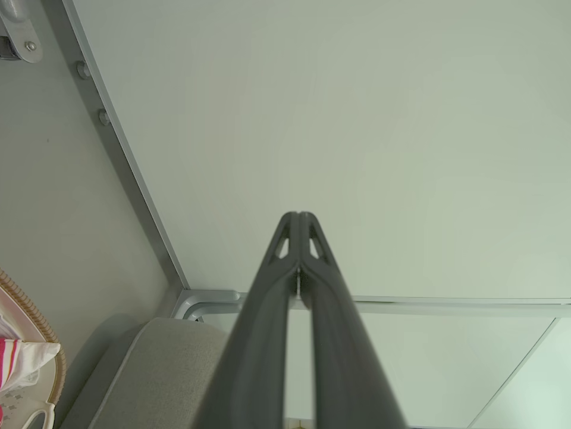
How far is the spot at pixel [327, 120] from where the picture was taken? The camera is 0.552 m from the spot at pixel [327, 120].
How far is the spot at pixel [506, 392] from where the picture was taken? The camera is 1.114 m from the spot at pixel [506, 392].
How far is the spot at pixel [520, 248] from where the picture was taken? The camera is 0.676 m from the spot at pixel [520, 248].
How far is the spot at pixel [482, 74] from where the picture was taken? The camera is 0.459 m from the spot at pixel [482, 74].
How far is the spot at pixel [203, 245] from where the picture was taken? The camera is 0.803 m from the spot at pixel [203, 245].
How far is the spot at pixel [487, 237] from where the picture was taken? The camera is 0.670 m from the spot at pixel [487, 237].
